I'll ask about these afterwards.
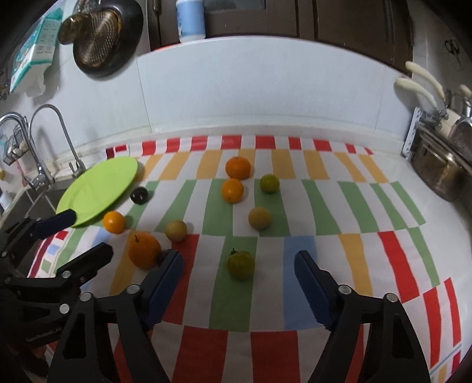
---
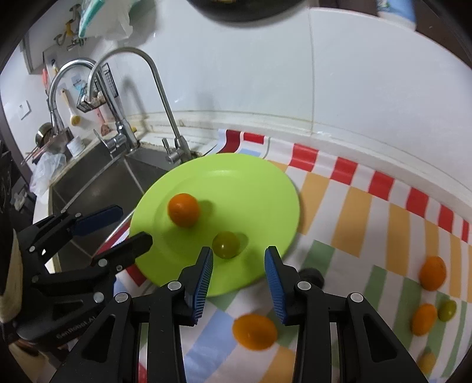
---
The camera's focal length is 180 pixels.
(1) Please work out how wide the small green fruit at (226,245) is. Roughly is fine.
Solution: 3 cm
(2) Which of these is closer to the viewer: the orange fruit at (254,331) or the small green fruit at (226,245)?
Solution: the orange fruit
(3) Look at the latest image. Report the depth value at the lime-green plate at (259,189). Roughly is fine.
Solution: 24 cm
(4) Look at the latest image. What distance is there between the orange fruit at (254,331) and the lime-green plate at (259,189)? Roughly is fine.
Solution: 17 cm
